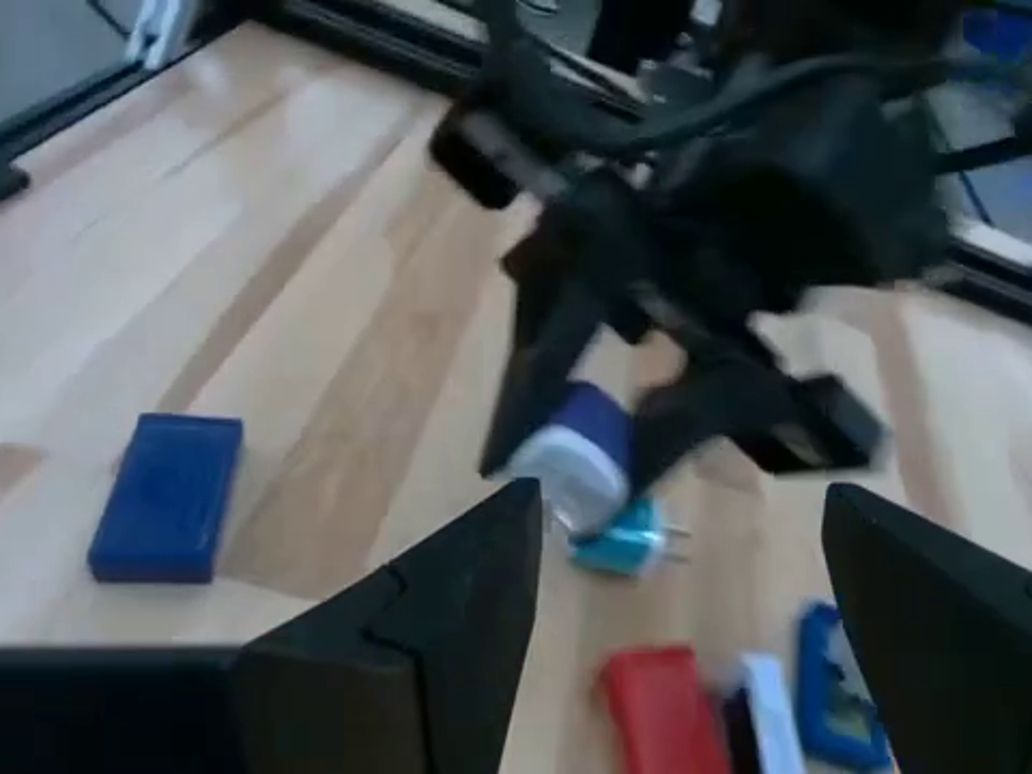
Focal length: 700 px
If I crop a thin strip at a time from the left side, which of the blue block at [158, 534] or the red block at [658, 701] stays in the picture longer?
the red block
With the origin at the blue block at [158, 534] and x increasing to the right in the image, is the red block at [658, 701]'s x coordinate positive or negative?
positive
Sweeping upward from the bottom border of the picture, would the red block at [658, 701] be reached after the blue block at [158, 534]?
no
